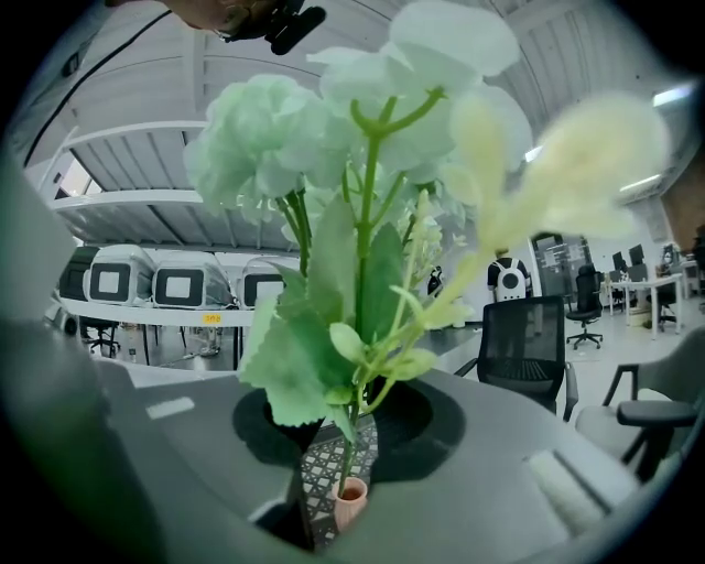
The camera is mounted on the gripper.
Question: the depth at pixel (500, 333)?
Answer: 0.754 meters

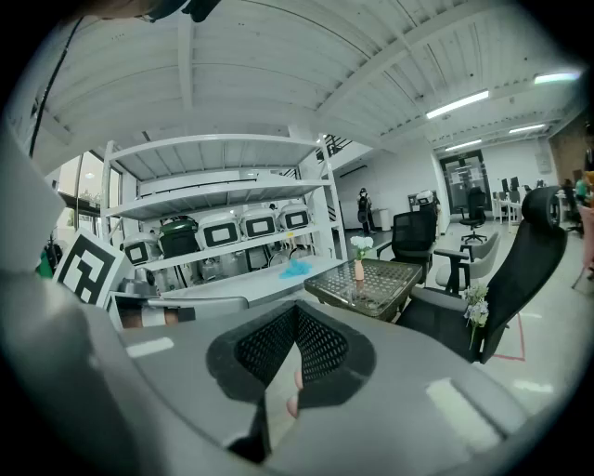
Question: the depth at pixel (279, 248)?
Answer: 4.721 meters

